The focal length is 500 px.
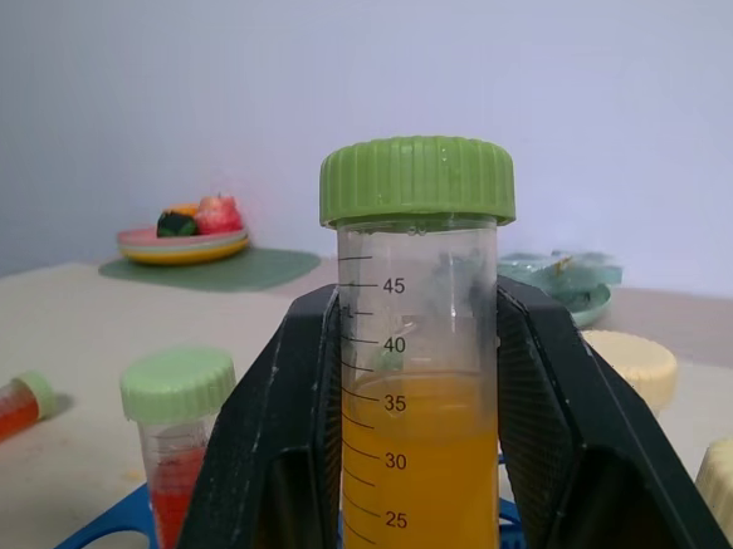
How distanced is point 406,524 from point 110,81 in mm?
981

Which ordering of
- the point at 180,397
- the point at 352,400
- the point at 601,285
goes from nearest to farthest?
the point at 352,400, the point at 180,397, the point at 601,285

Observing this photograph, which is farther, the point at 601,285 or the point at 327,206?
the point at 601,285

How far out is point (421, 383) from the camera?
83 millimetres

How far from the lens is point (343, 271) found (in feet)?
0.297

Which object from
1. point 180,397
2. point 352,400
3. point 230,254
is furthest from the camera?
point 230,254

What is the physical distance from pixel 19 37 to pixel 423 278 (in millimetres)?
1133

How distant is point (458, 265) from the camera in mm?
83

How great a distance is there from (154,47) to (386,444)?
0.907 metres

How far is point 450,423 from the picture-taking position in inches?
3.31

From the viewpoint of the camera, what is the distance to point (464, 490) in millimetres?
86

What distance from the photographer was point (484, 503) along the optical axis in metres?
0.088

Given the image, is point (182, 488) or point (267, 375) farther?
point (182, 488)

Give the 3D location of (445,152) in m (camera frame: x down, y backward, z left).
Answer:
(-0.019, -0.077, -0.012)

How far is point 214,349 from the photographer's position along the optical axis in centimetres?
16.3

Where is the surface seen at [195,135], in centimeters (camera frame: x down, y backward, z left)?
(-24.0, -84.2, 29.3)

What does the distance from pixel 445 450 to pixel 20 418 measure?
1.134ft

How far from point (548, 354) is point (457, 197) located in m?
0.027

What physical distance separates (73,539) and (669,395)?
20.7cm

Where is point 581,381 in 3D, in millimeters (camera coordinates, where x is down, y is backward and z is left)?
(14, -65, -28)

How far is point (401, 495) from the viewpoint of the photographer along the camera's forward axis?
8.5 cm

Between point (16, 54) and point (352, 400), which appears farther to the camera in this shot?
point (16, 54)

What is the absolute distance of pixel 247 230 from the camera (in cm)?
86.4
